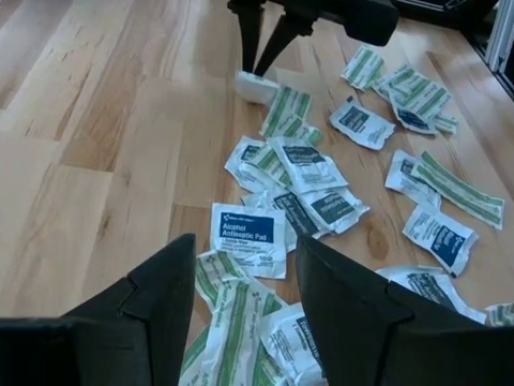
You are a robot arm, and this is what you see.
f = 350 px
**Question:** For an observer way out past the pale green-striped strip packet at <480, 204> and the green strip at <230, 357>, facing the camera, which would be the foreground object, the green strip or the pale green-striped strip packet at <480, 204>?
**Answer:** The pale green-striped strip packet.

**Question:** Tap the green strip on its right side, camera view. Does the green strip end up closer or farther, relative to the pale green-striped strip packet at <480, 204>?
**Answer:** Farther.

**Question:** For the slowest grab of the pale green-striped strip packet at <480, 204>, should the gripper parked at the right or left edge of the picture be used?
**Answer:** Left.

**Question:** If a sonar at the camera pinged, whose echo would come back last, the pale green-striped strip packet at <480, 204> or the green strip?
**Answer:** The pale green-striped strip packet.

